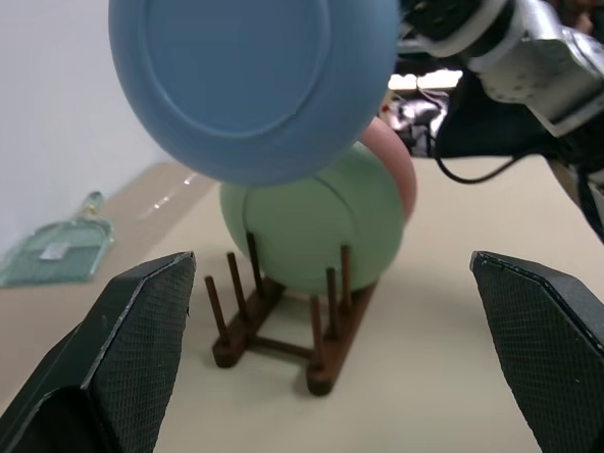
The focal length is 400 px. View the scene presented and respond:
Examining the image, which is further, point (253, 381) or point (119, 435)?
point (253, 381)

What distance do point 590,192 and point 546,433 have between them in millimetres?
313

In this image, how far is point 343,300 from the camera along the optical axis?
383 millimetres

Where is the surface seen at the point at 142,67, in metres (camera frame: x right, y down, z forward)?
(-0.077, -0.077, 0.193)

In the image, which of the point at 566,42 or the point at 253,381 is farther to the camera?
the point at 253,381

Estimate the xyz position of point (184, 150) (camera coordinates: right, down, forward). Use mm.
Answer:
(-63, -41, 216)

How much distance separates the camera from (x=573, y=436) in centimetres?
6.6

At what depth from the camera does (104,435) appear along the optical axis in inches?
2.33

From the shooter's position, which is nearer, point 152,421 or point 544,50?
point 152,421

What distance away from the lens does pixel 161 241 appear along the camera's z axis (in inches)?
23.09

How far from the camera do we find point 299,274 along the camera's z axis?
39.8 cm

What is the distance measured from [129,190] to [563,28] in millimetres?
712

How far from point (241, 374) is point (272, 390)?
0.035 metres

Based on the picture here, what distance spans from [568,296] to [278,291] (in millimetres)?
380

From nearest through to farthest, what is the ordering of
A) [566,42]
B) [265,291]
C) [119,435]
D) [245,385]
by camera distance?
[119,435] → [566,42] → [245,385] → [265,291]

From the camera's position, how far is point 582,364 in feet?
0.211

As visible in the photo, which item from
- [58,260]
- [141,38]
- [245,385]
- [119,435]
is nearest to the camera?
[119,435]

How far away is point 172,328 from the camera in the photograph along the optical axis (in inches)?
3.35

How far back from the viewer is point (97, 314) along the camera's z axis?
0.217 ft

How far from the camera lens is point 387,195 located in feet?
1.104

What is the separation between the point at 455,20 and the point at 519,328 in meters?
0.240

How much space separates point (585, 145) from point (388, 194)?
5.79 inches

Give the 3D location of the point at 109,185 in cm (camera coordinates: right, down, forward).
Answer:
(-36.3, -7.8, 75.0)
